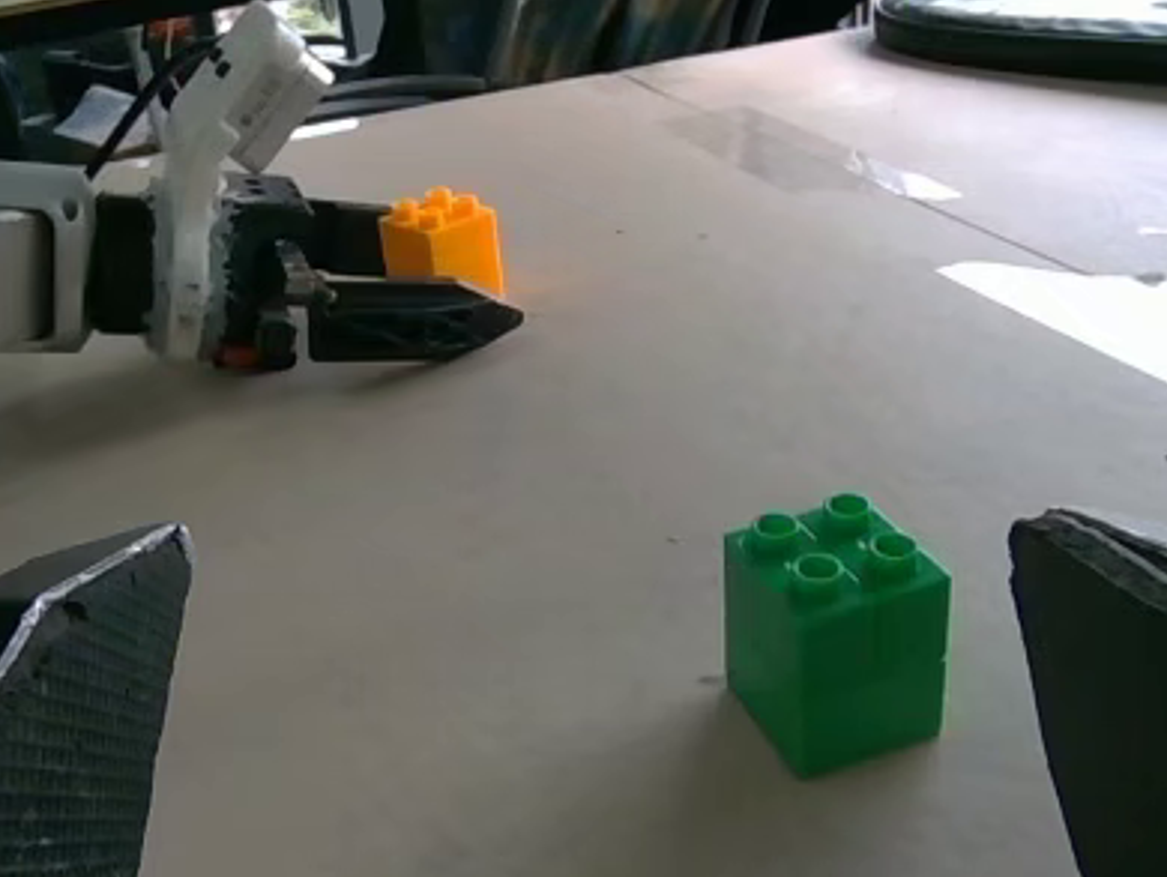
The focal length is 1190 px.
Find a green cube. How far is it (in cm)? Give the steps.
Position in the image: (842, 630)
Opposite edges: (722, 636), (947, 636)
Size in the image = 947 − 722 = 225 px
True size ≈ 4.3 cm
Distance = focal length × true size ÷ size in the image = 1190 × 4.3 ÷ 225 = 22.7 cm
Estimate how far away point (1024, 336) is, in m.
0.37
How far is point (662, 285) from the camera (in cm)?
45.1
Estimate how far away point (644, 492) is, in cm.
32.0
